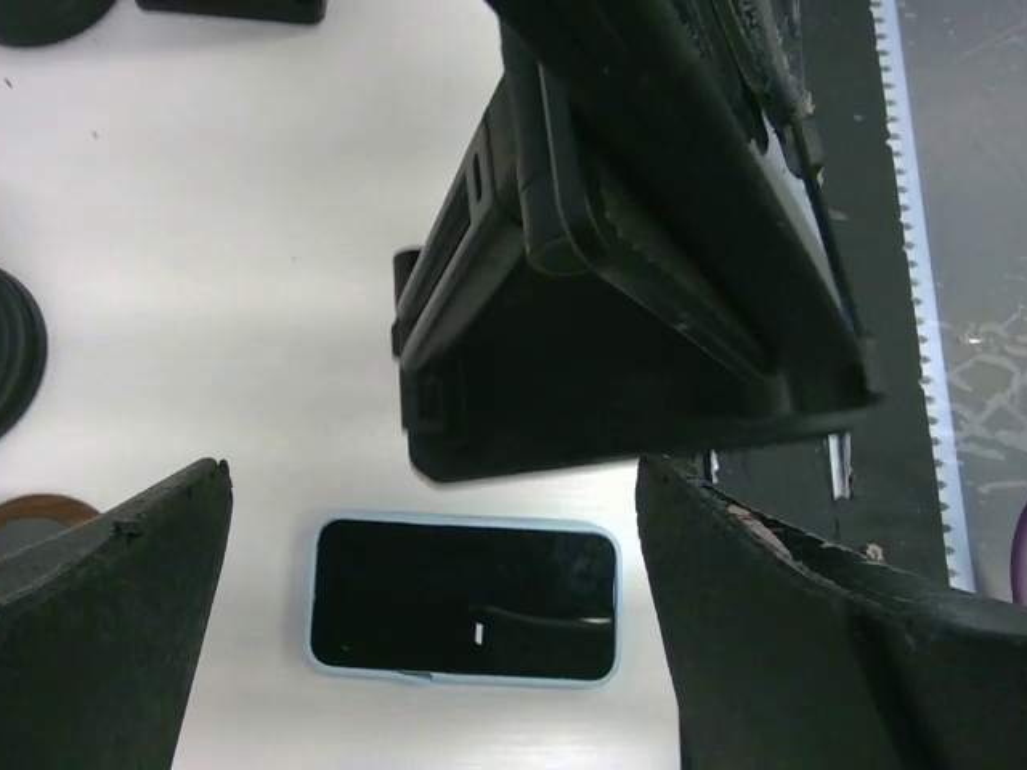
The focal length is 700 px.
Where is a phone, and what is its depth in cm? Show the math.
Location: (456, 597)
Edge pixels: (312, 594), (620, 605)
Size in the image = √((620 - 312)² + (605 - 594)²) = 308 px
Real size ≈ 14.8 cm
Depth = focal length × real size / size in the image = 700 × 14.8 / 308 = 33.6 cm
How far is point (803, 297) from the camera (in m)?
0.11
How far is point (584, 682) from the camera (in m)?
0.33
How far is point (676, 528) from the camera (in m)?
0.12
